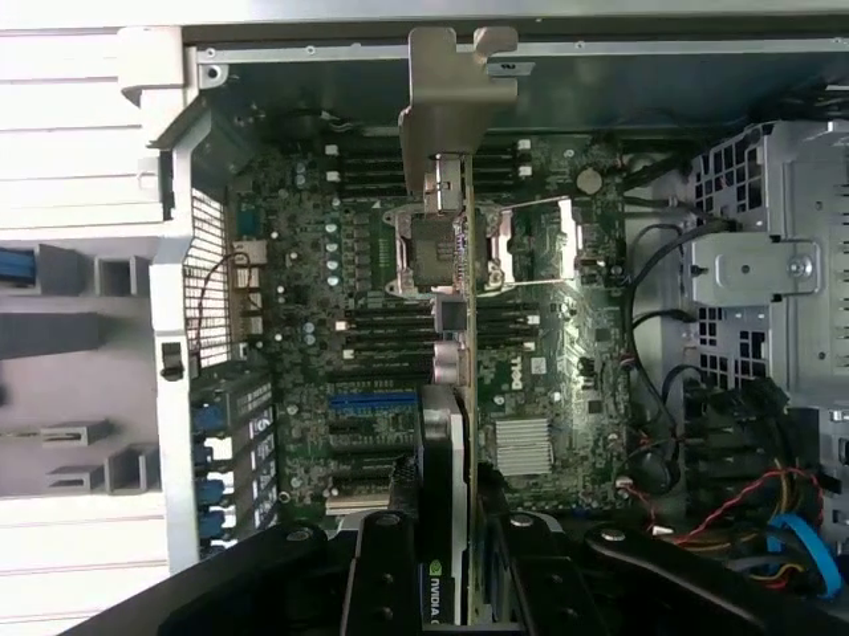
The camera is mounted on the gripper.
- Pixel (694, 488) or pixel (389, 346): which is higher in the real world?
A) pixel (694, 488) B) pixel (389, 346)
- A
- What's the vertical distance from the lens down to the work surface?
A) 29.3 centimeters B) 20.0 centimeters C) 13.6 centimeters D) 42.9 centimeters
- D
